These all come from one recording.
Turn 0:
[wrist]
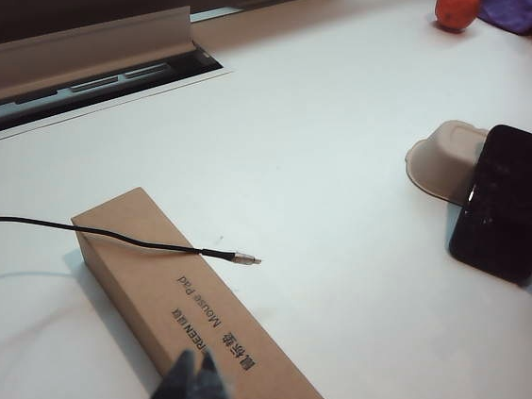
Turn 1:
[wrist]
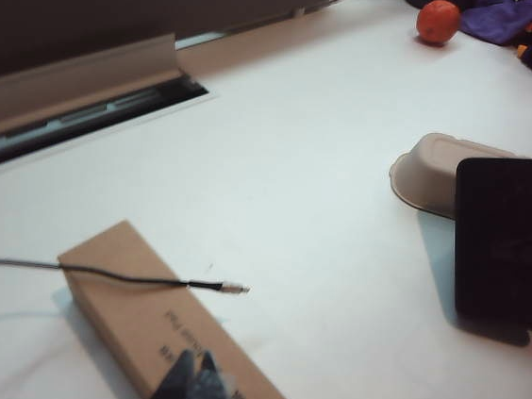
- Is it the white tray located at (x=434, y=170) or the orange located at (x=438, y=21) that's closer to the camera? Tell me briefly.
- The white tray, it seems.
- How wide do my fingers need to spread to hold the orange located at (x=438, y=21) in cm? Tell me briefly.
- Best guess: 7.8cm.
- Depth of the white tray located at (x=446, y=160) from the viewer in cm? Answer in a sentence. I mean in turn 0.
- It's 49.8cm away.
